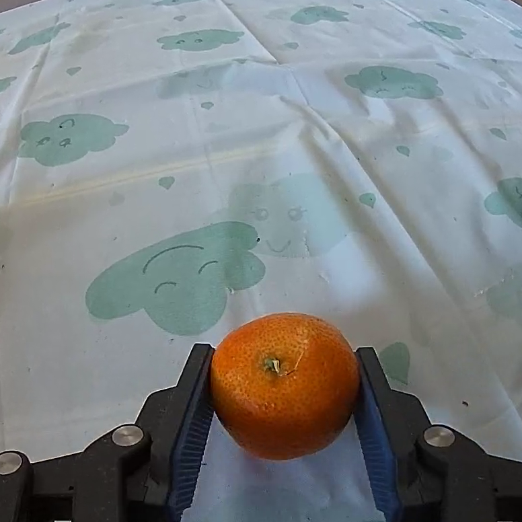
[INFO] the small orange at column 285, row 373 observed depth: 9.3 centimetres.
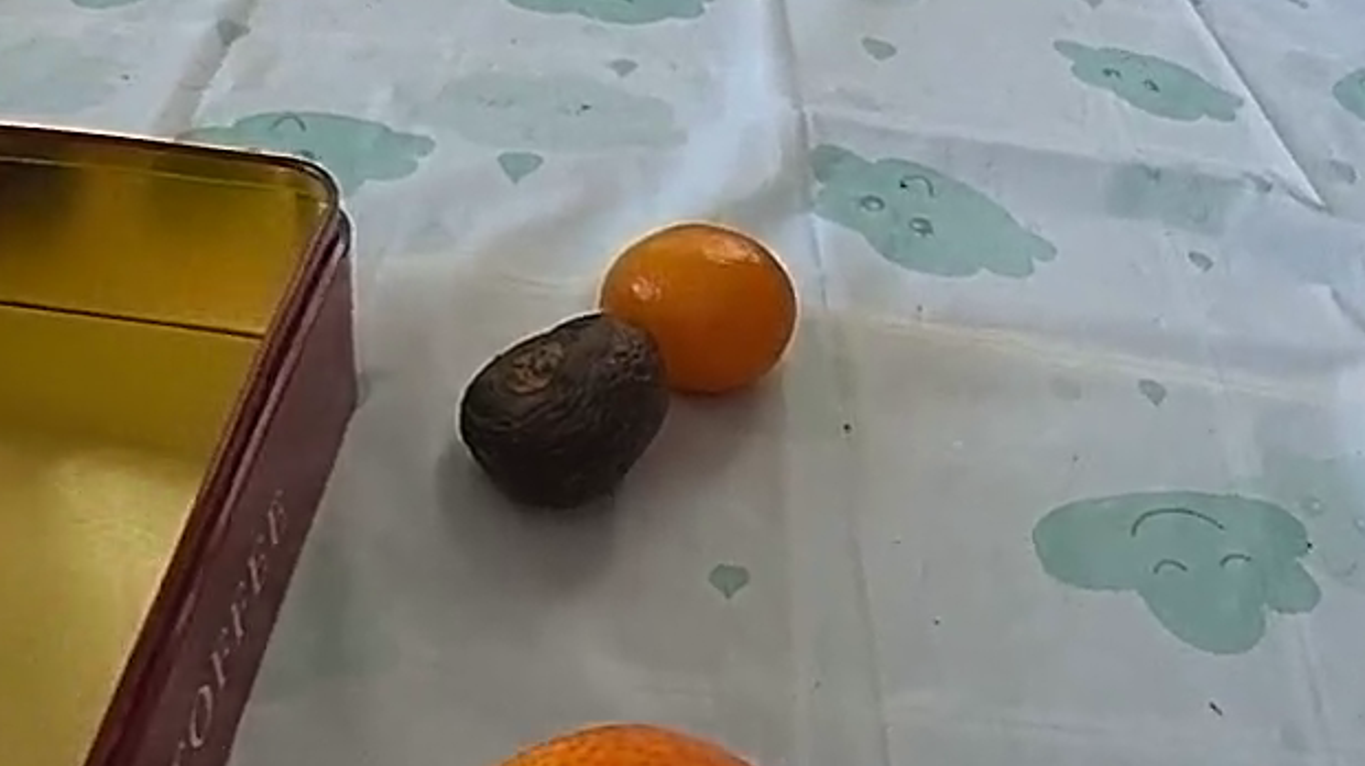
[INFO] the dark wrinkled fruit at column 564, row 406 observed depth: 24.5 centimetres.
